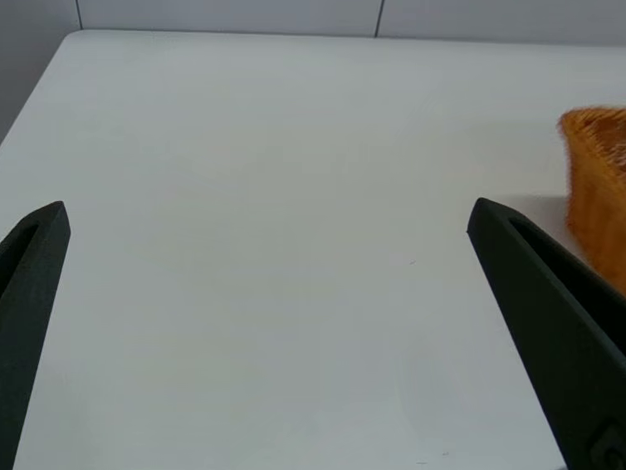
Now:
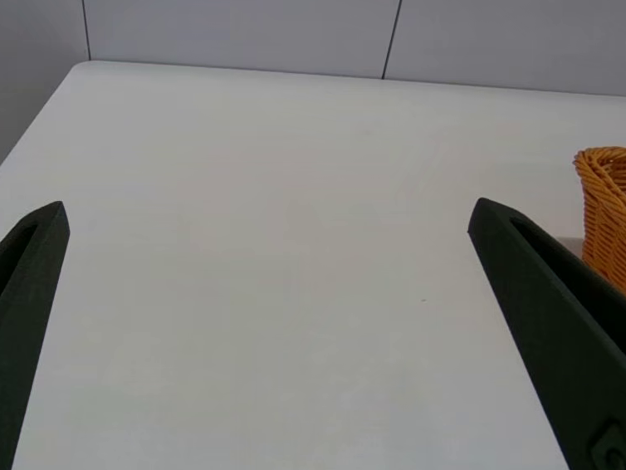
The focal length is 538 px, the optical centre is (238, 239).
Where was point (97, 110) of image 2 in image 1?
[91, 83]
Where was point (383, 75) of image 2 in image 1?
[376, 32]
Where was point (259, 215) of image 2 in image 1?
[253, 185]
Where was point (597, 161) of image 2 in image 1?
[579, 123]
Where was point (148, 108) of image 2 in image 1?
[141, 79]
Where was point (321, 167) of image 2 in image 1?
[313, 133]
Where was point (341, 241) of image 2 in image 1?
[333, 208]
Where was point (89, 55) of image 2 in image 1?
[80, 23]
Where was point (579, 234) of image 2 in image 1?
[561, 193]
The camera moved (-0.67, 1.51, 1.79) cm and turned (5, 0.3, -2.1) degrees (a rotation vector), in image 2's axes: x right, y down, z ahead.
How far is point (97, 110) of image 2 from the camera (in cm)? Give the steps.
Match in image 1: (91, 83)
Lens distortion: small
Without the rotation = (91, 83) rotated by (-5, -0.3, 2.1) degrees = (96, 127)
Shift in y = 127 - 110 = 17 px
Pixels from centre = 127 - 239 = -112 px
Depth = (focal length · move down - pixels from centre · move ahead) / shift = (538 · 1.51 - (-112) · 1.79) / 17 = (812.38 - (-200.48)) / 17 = 1012.86 / 17 = 59.6 cm
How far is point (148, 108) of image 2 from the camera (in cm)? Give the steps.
Match in image 1: (141, 79)
Lens distortion: small
Without the rotation = (141, 79) rotated by (-5, -0.3, 2.1) degrees = (145, 125)
Shift in y = 125 - 108 = 17 px
Pixels from centre = 125 - 239 = -114 px
Depth = (focal length · move down - pixels from centre · move ahead) / shift = (538 · 1.51 - (-114) · 1.79) / 17 = (812.38 - (-204.06)) / 17 = 1016.44 / 17 = 59.8 cm
